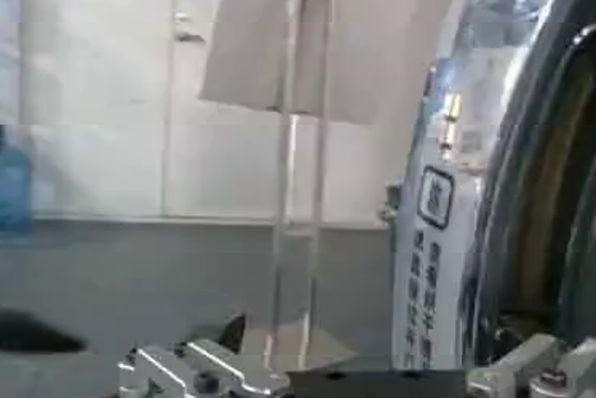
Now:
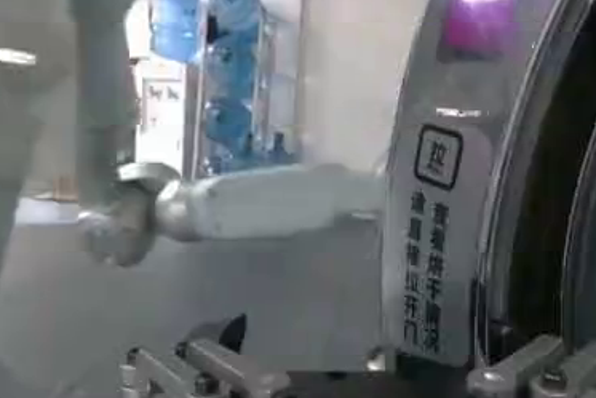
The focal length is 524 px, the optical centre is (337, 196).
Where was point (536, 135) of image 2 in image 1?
moved
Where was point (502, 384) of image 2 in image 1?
moved
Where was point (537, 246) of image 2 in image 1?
moved
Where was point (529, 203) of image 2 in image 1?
moved
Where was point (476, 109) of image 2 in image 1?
moved
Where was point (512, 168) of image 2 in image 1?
moved
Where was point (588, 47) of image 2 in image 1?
moved
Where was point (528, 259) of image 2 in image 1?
moved
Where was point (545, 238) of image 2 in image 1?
moved
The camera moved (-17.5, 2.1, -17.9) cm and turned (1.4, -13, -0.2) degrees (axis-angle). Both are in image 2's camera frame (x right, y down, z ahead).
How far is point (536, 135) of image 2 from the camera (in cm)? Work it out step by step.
Match in image 1: it moved, so can't triangulate
Depth by eye ≈ 16.0 cm
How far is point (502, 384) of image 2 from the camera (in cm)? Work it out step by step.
Match in image 1: it moved, so can't triangulate
Depth by eye ≈ 12.8 cm
